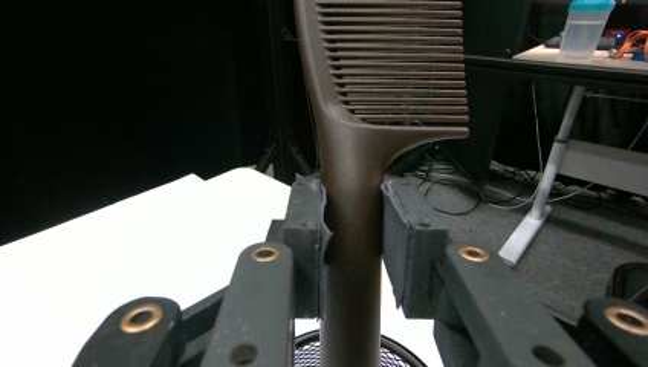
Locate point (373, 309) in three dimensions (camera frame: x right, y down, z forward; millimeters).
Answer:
(16, 40, 104)

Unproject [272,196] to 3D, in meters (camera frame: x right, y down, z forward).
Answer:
(-0.077, 0.021, 0.505)

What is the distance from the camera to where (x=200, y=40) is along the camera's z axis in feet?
3.681

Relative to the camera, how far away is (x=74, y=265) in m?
0.353

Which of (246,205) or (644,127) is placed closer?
(246,205)

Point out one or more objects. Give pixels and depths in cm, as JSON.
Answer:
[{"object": "bottle", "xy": [584, 26], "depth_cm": 82.0}]

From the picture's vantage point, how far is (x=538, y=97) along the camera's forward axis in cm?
144.9

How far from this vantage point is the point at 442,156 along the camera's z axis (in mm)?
1937

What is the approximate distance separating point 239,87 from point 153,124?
37.2cm

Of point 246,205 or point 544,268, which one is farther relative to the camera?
point 544,268

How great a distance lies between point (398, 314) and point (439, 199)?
146.0cm

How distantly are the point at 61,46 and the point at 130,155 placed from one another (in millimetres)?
335

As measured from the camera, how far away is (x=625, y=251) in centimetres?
127.7

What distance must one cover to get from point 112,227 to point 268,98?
101.7 cm

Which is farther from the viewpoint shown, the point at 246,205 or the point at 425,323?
the point at 246,205

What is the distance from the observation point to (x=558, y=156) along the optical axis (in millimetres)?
1252

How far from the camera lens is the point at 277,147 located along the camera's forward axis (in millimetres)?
1480

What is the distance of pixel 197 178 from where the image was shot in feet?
1.705
